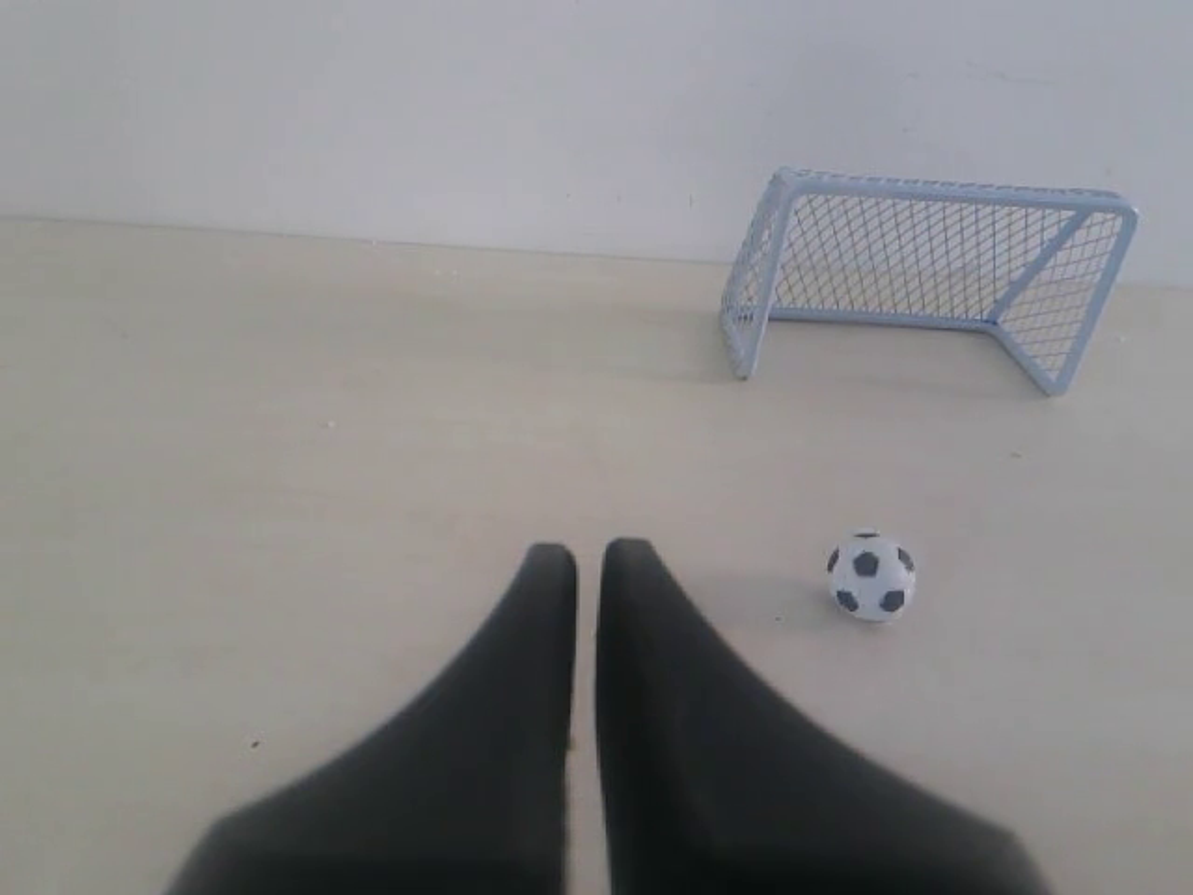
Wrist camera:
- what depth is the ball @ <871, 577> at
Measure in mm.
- Around 369 mm.
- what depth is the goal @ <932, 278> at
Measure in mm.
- Around 651 mm.
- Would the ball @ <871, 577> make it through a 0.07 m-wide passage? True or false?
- True.
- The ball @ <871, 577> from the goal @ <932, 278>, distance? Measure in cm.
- Around 34.8 cm.
